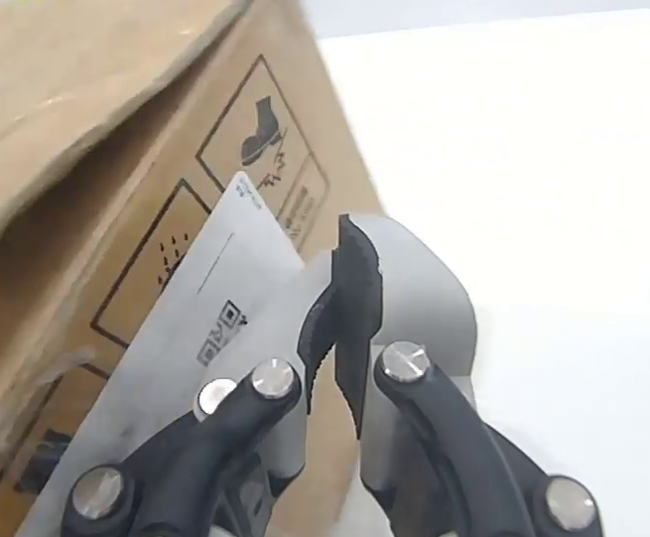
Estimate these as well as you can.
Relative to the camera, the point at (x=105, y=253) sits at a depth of 0.08 meters.
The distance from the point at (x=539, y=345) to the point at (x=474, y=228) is 0.07 meters.
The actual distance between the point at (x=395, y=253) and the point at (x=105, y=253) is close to 0.06 meters.
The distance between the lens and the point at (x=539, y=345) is 0.20 meters.
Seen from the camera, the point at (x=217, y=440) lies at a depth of 0.08 meters.
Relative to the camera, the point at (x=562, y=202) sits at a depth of 0.23 meters.
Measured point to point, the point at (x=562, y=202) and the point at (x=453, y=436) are 0.19 meters apart.
